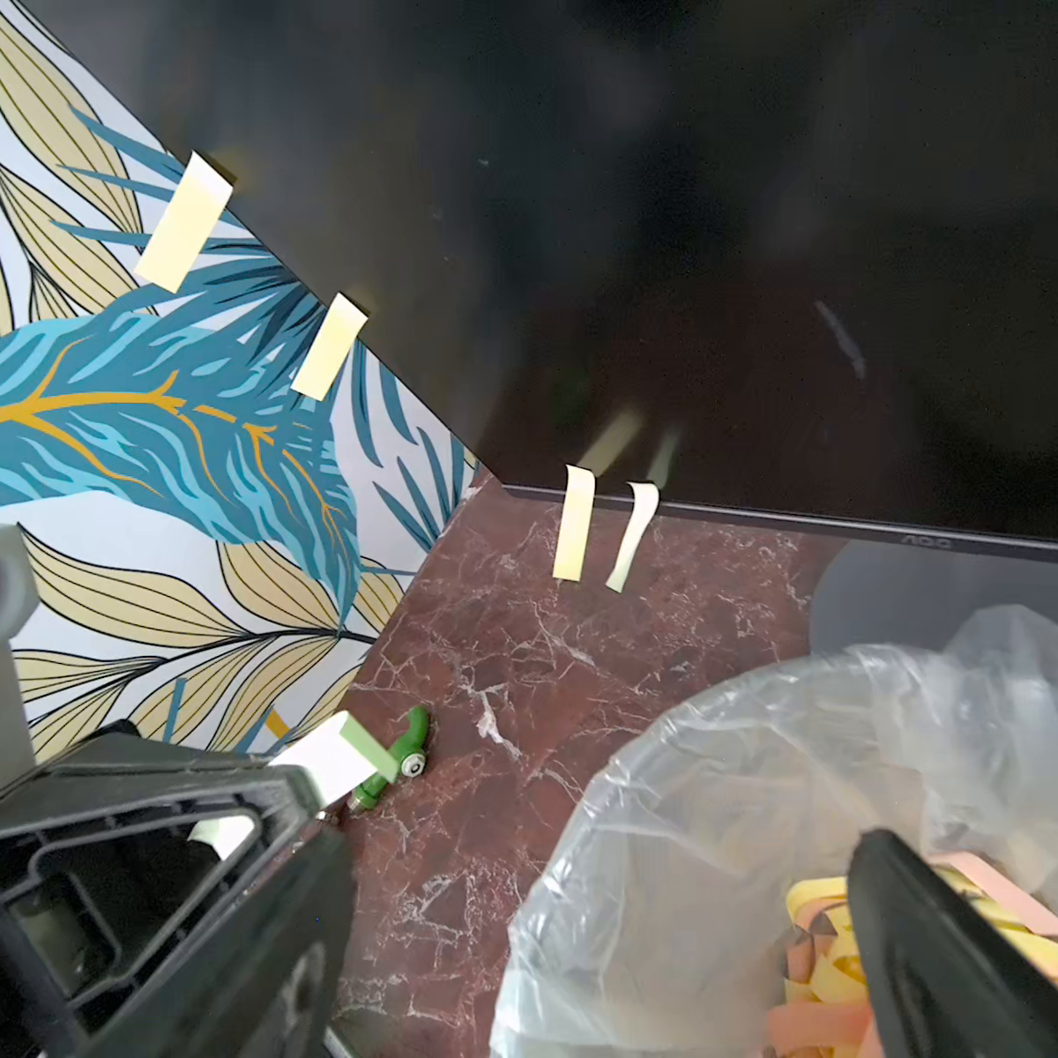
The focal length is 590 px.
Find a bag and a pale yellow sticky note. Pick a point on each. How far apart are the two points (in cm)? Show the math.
Bag: pixel (1009, 747), depth ≈ 17.3 cm
Pale yellow sticky note: pixel (197, 204), depth ≈ 29.4 cm
Gap across the image ≈ 38.0 cm
Depth gap = 29.4 - 17.3 = 12.1 cm
Straight-line distance = √(gap across the image² + depth gap²) = √(38.0² + 12.1²) = 39.9 cm
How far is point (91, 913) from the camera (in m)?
0.16
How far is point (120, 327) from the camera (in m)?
0.55
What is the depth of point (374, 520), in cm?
78.3
